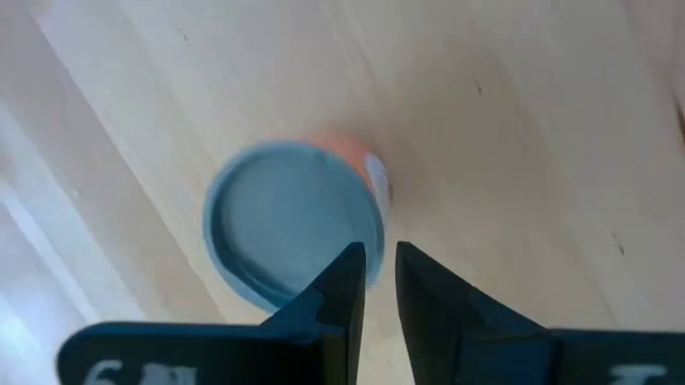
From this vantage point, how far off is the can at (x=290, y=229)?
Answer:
0.124 m.
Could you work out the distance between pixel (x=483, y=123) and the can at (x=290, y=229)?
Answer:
0.096 m.
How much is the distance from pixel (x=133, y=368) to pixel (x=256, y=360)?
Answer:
0.013 m.
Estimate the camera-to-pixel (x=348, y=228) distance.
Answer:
0.122 m.
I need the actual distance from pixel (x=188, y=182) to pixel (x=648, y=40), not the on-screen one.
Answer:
0.217 m.
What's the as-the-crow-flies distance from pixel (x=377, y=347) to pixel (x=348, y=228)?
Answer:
0.100 m.
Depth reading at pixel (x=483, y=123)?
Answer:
0.152 m.
